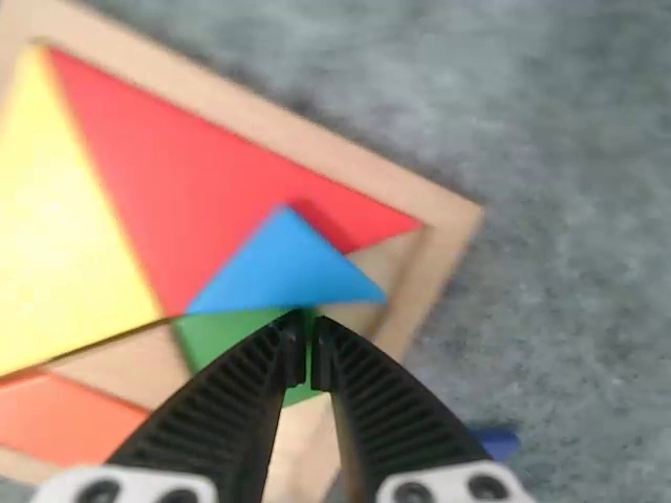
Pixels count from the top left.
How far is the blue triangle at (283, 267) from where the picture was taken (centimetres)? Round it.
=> roughly 12 centimetres
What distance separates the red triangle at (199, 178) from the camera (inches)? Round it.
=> roughly 5 inches
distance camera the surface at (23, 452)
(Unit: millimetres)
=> roughly 136 millimetres
